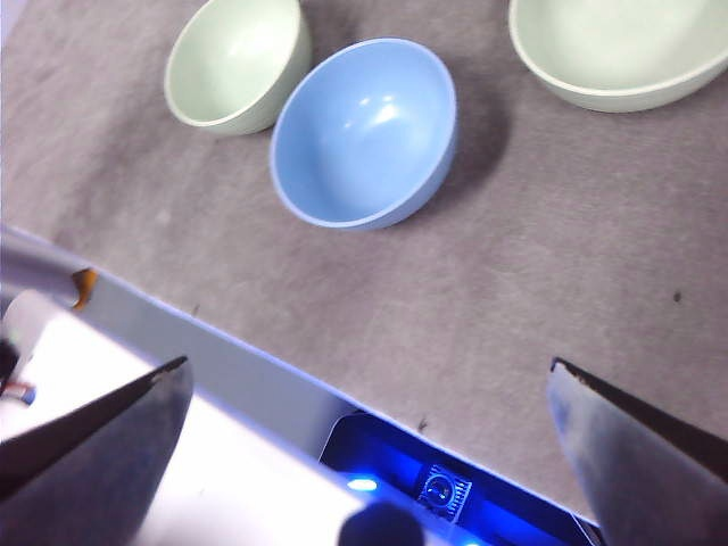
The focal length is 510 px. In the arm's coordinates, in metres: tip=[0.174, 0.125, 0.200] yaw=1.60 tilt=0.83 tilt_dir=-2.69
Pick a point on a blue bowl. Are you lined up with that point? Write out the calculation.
Blue bowl: pixel (362, 148)
Where the gripper would land, going straight down: (505, 427)
Gap right in the image ≈ -0.090 m
Gap up in the image ≈ 0.210 m
Image right, in the arm's axes = (cos(yaw), sin(yaw)) = (cos(1.60), sin(1.60)) = (-0.029, 1.000)
Image up, in the arm's axes = (-sin(yaw), cos(yaw)) = (-1.000, -0.029)
Move = gap right × image right + gap up × image up = -0.090 × (-0.029, 1.000) + 0.210 × (-1.000, -0.029) = (-0.207, -0.096) m
Goal = tip + move = (0.174, 0.125) + (-0.207, -0.096) = (-0.033, 0.029) m
Length of the move = √((-0.207)² + (-0.096)²) = 0.228 m
Lined up (within 0.02 m)? 0.228 ≥ 0.02, so no
